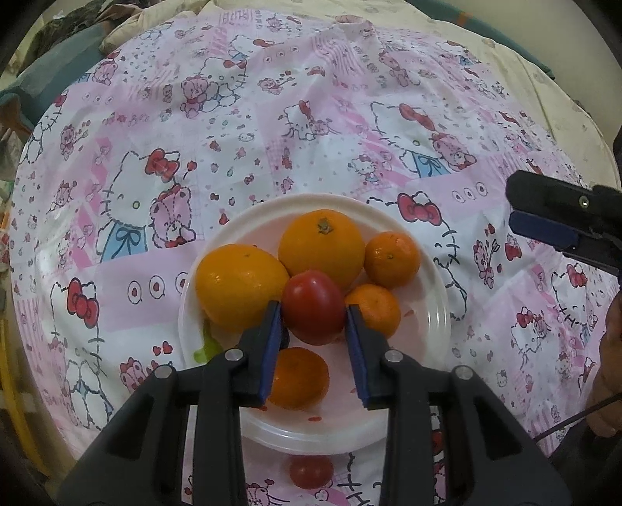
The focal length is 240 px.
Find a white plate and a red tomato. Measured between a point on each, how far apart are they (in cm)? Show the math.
White plate: pixel (346, 427), depth: about 12.7 cm
Red tomato: pixel (311, 301), depth: about 10.8 cm
Offset across the image: about 9.8 cm
Depth offset = 12.7 - 10.8 = 1.9 cm
Distance = sqrt(offset across the image^2 + depth offset^2) = sqrt(9.8^2 + 1.9^2) = 10.0 cm
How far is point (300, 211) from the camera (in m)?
0.20
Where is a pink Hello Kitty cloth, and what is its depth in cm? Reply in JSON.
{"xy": [208, 118], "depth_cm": 23.5}
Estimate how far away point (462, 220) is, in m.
0.21
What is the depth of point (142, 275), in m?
0.16
